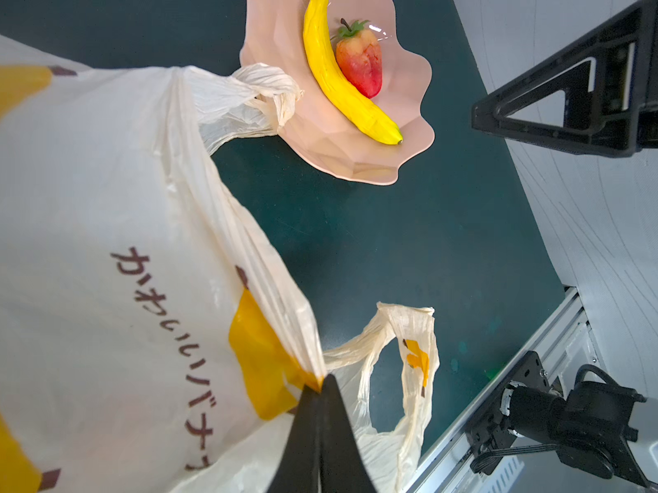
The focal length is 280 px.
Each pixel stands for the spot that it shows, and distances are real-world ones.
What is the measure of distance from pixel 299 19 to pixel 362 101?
4.43 inches

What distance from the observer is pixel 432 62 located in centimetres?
47.6

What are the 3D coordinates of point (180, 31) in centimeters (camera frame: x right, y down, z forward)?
(-15.6, -21.0, 27.9)

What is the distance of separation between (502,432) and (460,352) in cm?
11.8

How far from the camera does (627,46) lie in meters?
0.14

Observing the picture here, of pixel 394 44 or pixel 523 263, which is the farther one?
pixel 523 263

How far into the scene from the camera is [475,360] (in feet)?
1.38

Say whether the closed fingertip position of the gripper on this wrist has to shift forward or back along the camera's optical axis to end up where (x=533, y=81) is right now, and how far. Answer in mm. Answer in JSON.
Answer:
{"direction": "forward", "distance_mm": 69}

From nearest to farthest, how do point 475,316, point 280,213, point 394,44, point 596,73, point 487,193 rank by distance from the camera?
point 596,73 < point 280,213 < point 394,44 < point 475,316 < point 487,193

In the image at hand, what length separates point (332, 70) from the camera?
1.066 feet

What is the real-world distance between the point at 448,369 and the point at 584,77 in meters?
0.34

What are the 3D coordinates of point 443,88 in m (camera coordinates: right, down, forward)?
(0.196, -0.256, 0.479)

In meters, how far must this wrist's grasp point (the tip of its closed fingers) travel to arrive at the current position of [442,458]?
0.37

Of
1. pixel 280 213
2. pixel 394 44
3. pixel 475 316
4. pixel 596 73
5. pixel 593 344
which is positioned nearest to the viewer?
pixel 596 73

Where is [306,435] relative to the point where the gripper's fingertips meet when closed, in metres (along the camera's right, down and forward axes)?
(-0.002, -0.005, -0.025)

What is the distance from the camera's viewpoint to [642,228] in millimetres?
478

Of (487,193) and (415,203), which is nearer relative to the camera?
(415,203)

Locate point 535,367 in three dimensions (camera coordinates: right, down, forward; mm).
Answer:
(338, 185, 469)

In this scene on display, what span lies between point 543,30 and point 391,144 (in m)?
0.41

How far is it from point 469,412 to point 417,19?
1.940 ft

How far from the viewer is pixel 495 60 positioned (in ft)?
1.82

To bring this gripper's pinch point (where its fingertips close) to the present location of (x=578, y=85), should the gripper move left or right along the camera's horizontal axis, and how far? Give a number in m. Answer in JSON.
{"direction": "right", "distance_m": 0.146}

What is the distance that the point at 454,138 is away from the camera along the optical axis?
0.47 meters

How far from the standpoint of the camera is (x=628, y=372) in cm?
56.8

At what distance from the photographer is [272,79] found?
0.17 m

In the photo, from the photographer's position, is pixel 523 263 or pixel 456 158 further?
pixel 523 263

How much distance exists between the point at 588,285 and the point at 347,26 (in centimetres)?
62.8
